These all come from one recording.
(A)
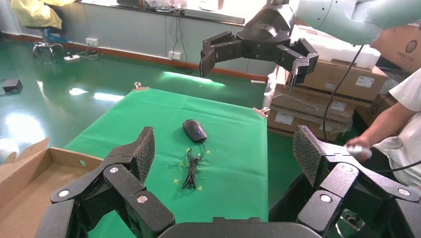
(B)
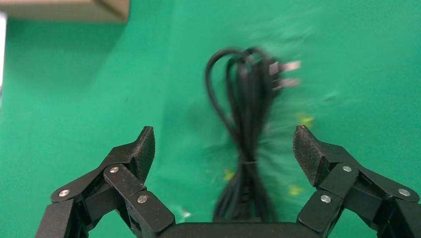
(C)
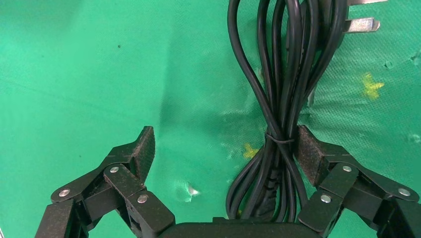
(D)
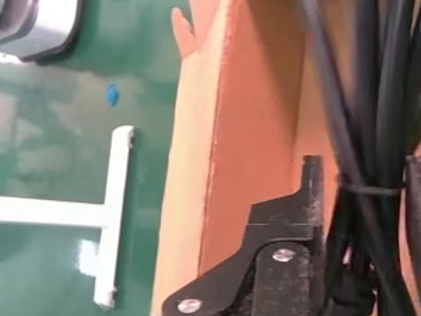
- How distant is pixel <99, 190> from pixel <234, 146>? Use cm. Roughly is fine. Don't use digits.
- One hundred forty-one centimetres
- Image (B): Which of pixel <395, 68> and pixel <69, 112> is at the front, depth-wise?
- Pixel <395, 68>
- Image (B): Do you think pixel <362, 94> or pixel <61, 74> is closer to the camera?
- Pixel <362, 94>
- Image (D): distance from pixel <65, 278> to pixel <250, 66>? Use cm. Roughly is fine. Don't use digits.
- One hundred sixty-nine centimetres
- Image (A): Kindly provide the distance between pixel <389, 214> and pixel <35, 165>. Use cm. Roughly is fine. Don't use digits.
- Sixty-eight centimetres
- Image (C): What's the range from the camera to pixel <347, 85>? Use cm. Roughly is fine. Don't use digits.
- Fifteen centimetres
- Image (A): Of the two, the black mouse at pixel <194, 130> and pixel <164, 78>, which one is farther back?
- Pixel <164, 78>
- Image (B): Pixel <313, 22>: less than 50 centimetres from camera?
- Yes
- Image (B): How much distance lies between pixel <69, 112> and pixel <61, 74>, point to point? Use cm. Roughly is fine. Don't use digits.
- Five centimetres
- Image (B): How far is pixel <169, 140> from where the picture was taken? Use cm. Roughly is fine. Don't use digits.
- Twenty-six centimetres
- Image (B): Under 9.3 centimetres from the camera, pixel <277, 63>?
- No
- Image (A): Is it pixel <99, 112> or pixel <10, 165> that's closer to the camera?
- Pixel <10, 165>
